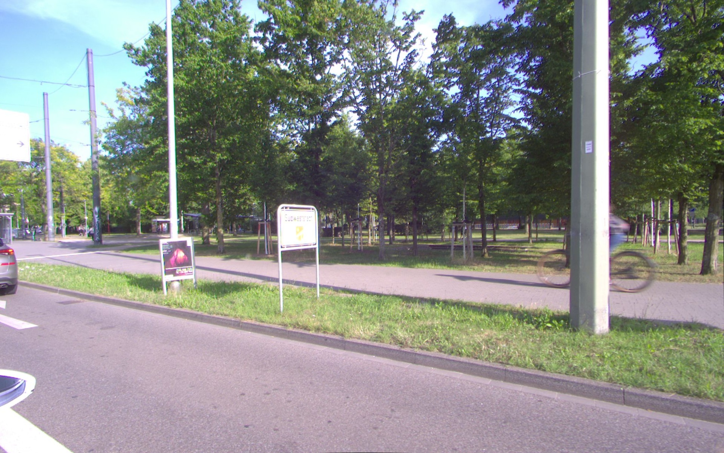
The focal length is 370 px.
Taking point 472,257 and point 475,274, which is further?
point 472,257

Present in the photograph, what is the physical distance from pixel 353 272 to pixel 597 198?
661 cm

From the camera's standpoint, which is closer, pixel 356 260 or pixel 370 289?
pixel 370 289

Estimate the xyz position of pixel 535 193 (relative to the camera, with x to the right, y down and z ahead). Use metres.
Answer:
(4.94, -1.10, 10.55)

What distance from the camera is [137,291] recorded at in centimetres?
859

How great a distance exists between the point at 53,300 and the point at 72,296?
56cm

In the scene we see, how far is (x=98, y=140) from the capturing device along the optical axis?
910 inches

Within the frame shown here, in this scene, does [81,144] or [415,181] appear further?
[81,144]

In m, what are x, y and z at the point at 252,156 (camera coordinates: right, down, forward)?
(-5.37, -3.60, 18.02)

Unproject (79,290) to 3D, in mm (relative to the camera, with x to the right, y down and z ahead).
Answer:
(-7031, 1351, 9203)

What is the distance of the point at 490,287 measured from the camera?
7.73 meters

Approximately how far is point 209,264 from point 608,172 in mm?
12222

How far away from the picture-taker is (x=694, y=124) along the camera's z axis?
6.88 metres

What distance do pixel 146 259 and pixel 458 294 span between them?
13.5 metres

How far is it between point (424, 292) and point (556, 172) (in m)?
5.93

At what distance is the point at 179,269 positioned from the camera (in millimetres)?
8273

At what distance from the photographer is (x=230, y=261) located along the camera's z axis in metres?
13.8

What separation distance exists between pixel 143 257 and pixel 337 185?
10444 mm

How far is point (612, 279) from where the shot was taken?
15.3ft

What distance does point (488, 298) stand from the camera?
6741mm

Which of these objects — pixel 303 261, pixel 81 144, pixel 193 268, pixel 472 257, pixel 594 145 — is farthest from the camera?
pixel 81 144

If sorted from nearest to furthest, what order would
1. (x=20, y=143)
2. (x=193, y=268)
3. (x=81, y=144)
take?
(x=193, y=268)
(x=20, y=143)
(x=81, y=144)

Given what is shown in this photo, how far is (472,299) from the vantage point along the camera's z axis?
6.65 meters
